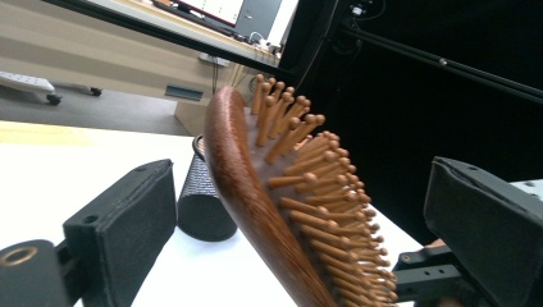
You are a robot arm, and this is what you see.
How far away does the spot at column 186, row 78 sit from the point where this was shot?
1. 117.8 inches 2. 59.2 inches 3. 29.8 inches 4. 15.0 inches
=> 2
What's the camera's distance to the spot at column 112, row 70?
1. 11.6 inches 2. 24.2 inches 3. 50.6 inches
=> 3
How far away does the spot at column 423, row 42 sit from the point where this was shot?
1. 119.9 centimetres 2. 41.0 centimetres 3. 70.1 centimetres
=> 1
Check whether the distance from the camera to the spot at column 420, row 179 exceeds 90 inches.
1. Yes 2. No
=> 2
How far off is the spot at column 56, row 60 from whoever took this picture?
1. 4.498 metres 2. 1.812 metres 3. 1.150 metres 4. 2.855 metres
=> 3
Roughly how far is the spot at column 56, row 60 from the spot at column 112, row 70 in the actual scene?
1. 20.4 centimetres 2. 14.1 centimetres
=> 1
